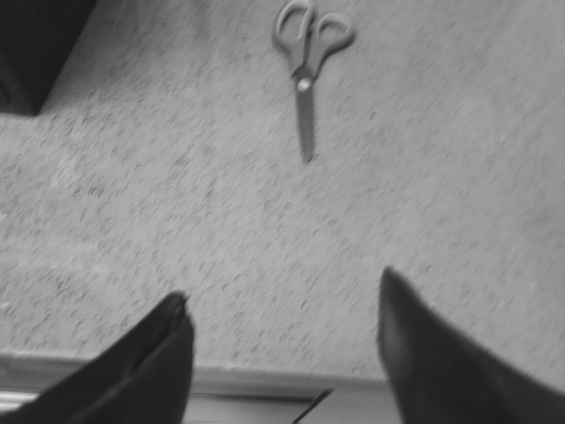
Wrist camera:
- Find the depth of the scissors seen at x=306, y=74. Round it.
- 38 centimeters
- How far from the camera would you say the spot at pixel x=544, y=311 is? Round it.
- 29 centimeters
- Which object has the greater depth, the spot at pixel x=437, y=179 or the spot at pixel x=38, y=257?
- The spot at pixel x=437, y=179
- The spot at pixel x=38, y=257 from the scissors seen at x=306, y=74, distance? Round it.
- 25 centimeters
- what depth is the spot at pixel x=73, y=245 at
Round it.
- 28 centimeters
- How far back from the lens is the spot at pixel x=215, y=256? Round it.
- 29 centimeters
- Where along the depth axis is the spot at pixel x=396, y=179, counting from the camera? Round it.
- 34 centimeters
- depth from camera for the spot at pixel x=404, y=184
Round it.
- 34 centimeters
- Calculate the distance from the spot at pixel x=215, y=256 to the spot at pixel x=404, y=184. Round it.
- 16 centimeters
